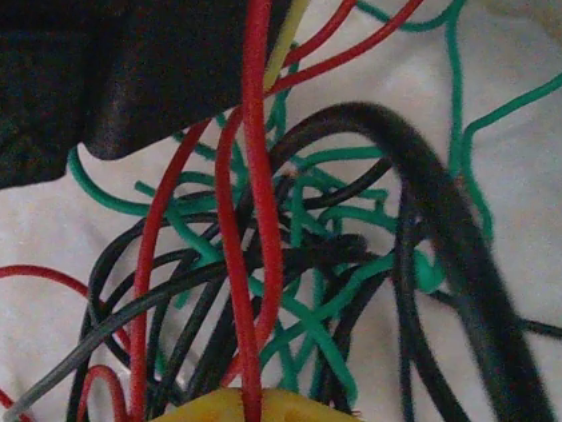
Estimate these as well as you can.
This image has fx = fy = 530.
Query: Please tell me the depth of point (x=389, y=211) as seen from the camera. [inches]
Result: Approximately 6.2 in.
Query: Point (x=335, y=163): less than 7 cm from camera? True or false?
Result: False
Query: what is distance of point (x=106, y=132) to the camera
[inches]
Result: It's about 3.6 in away.
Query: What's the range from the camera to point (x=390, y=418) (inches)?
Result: It's about 5.9 in away.
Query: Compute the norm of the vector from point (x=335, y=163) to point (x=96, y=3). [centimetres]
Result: About 11.8 cm.
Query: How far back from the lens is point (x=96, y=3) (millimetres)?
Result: It's about 51 mm away.
